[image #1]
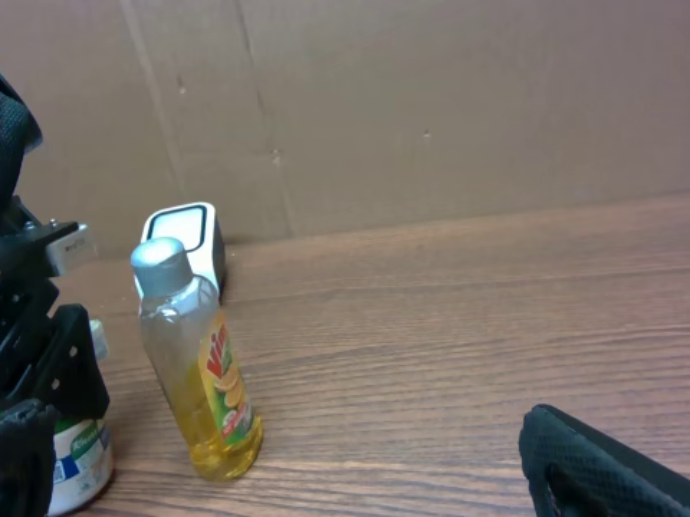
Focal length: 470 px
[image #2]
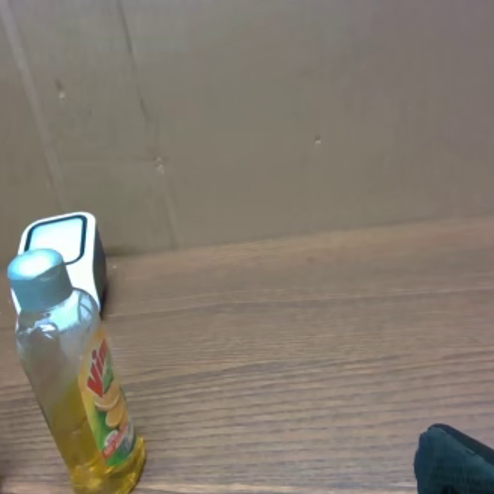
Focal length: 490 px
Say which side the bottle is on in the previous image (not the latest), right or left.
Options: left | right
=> left
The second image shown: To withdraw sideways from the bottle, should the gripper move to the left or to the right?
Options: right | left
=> right
